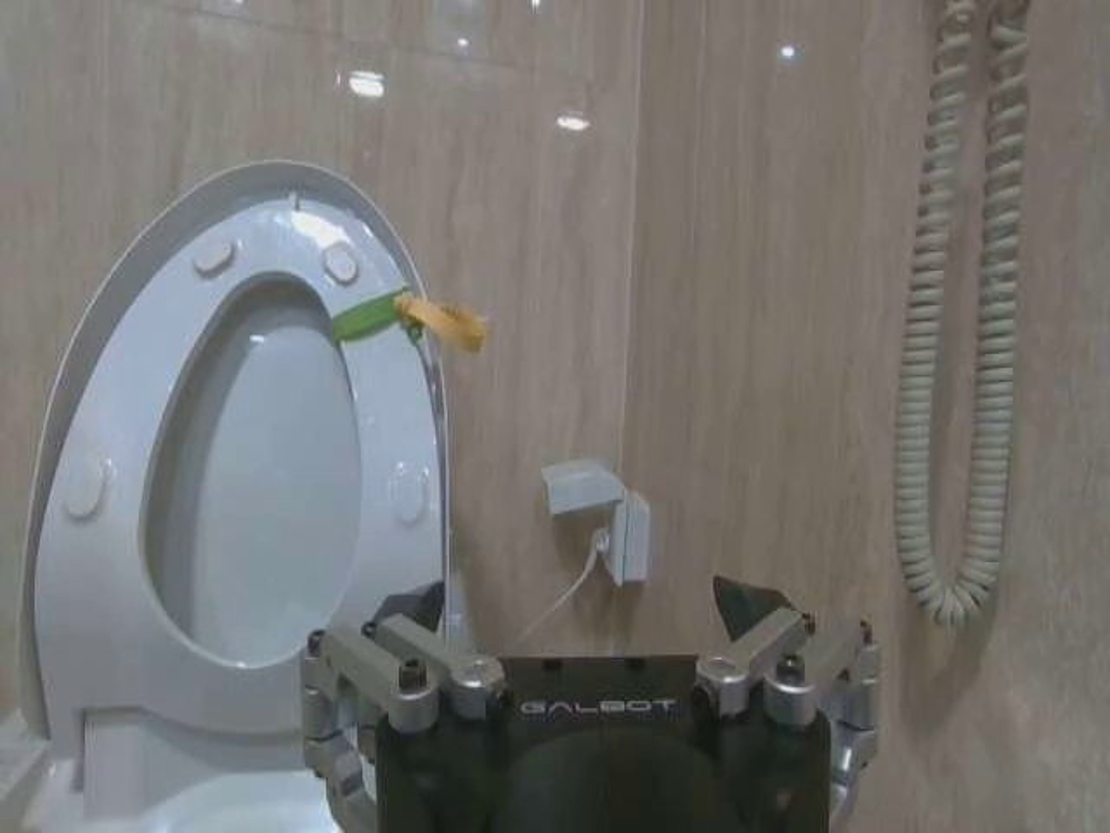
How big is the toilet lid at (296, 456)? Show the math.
Real size ≈ 37.2 cm
Opposite edges: (39, 456), (444, 456)
Size in the image = 444 − 39 = 405 px
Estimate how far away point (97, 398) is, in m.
0.541
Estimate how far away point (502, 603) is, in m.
0.982
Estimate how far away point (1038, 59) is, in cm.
31.2
